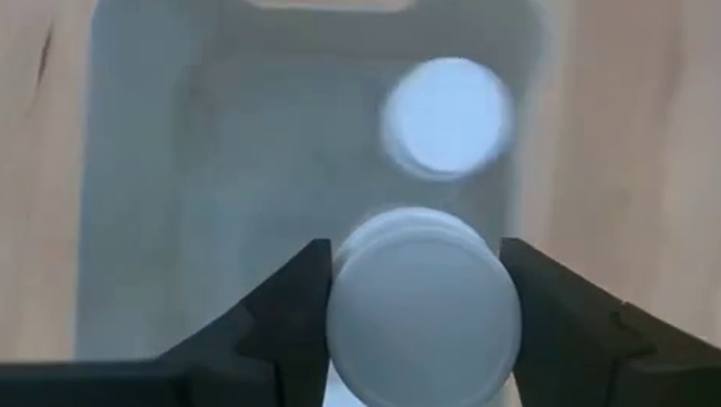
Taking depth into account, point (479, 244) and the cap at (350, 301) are 0.025 m apart.
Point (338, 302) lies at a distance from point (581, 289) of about 0.041 m.
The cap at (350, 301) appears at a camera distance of 0.088 m.
